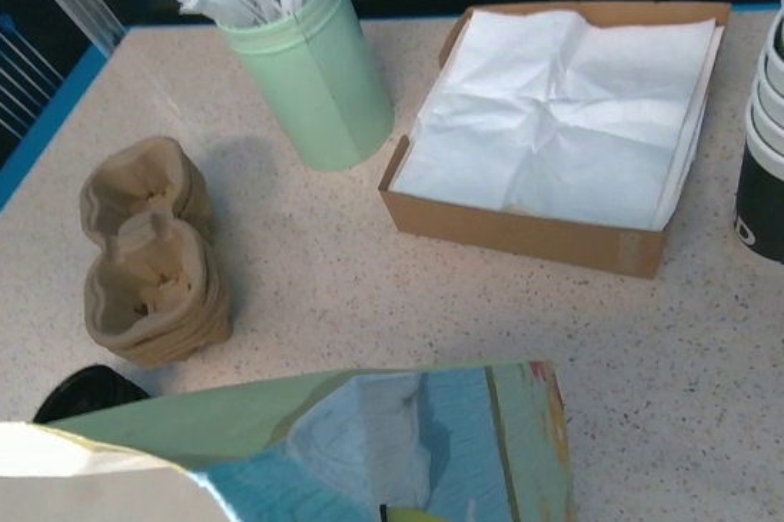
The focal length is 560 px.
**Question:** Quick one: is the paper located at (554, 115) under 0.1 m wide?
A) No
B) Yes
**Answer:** A

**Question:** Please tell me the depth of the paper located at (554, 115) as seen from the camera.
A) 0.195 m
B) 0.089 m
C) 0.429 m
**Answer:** C

